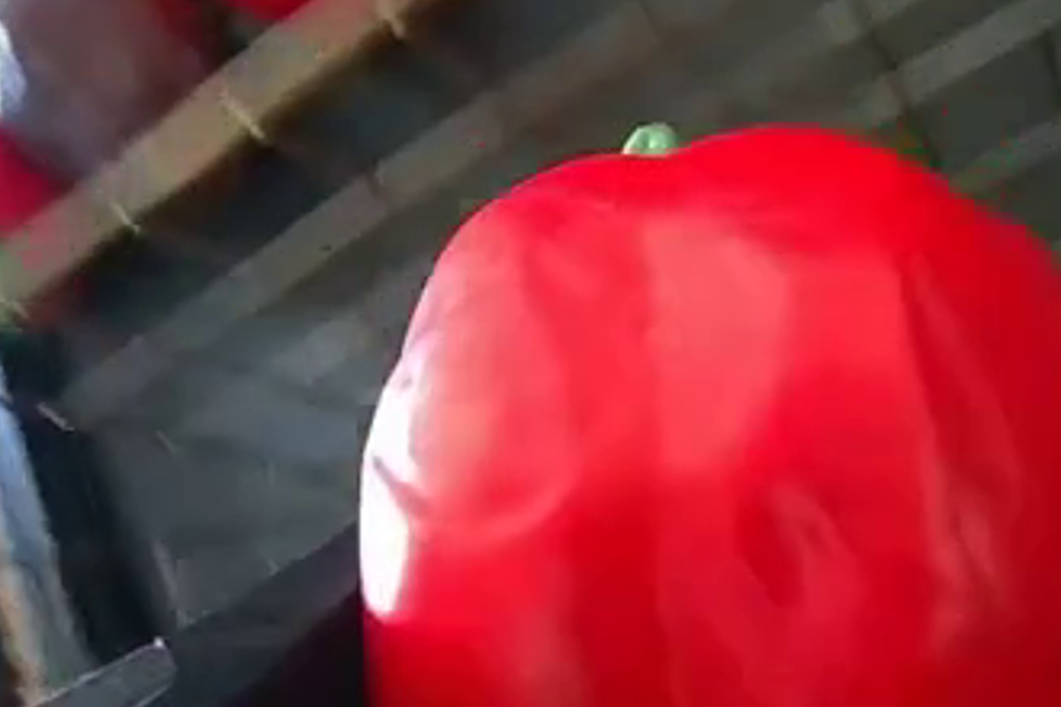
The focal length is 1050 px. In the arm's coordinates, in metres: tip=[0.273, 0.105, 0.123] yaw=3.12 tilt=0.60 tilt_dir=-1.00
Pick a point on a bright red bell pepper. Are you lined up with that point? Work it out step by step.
Bright red bell pepper: at (753, 544)
Spot straight below the gripper: (744, 557)
Gap right in the picture ~ 0.012 m
Gap up in the picture ~ 0.002 m
Picture right, in the arm's axes = (cos(yaw), sin(yaw)) = (cos(3.12), sin(3.12)) = (-1.000, 0.022)
Picture up, in the arm's axes = (-sin(yaw), cos(yaw)) = (-0.022, -1.000)
Move = gap right * picture right + gap up * picture up = 0.012 * (-1.000, 0.022) + 0.002 * (-0.022, -1.000) = (-0.012, -0.002) m
New position = tip + move = (0.273, 0.105) + (-0.012, -0.002) = (0.261, 0.103) m
Length of the move = sqrt((-0.012)**2 + (-0.002)**2) = 0.012 m
Lined up (within 0.02 m)? 0.012 < 0.02, so yes
